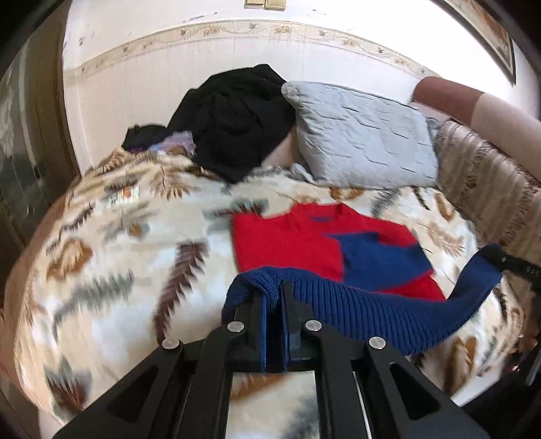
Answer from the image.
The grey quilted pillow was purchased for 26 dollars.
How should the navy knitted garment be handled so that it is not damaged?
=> It should be lifted gently with its weight supported, so that the knit does not stretch or snag.
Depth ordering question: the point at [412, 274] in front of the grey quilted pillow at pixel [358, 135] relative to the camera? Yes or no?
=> Yes.
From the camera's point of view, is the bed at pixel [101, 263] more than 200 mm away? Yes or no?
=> Yes.
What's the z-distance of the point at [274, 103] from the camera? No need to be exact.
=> 595 mm.
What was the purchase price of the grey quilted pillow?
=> The grey quilted pillow was purchased for 26 dollars.
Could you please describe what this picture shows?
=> The picture shows garments lying on a bed with leaf-patterned bedding, with pillows and a dark bundle of fabric near the white wall behind it and a gripper holding part of a navy garment in the foreground.
